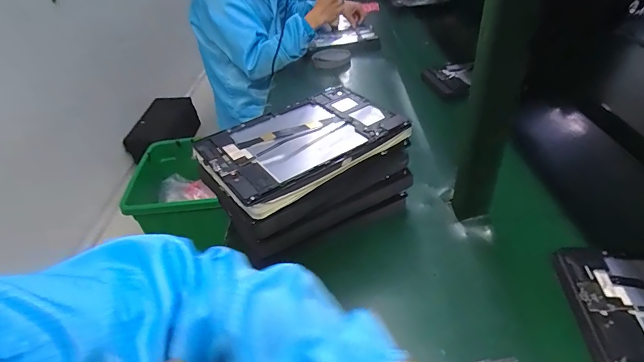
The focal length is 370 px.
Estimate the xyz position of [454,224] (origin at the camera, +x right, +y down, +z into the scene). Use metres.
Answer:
(0.196, 0.064, 0.553)

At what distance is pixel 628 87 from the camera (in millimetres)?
1111

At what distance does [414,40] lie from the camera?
65.84 inches

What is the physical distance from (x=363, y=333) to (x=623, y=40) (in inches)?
54.09

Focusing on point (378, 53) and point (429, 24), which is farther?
point (429, 24)

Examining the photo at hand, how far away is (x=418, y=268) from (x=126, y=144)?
2.525 metres

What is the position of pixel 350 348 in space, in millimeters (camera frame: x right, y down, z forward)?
(20, 118, 262)

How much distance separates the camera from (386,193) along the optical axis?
1.740ft

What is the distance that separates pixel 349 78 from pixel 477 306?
2.618 feet

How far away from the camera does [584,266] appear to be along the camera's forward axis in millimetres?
457

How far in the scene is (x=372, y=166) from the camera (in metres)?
0.502

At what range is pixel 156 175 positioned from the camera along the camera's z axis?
111.1 cm

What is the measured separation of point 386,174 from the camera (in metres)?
0.520

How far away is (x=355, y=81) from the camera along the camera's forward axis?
109.0 cm

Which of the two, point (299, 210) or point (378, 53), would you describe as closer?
point (299, 210)

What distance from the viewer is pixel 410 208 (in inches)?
22.96

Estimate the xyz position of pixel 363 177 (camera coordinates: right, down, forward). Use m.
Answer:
(0.055, -0.004, 0.499)

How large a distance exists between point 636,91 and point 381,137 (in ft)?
3.575

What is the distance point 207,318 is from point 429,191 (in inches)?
16.95

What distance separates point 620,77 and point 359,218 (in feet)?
3.551

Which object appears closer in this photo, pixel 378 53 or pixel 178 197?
pixel 178 197

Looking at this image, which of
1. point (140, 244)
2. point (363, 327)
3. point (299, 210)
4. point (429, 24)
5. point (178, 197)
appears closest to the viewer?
point (363, 327)

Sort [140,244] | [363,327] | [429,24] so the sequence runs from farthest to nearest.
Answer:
[429,24]
[140,244]
[363,327]
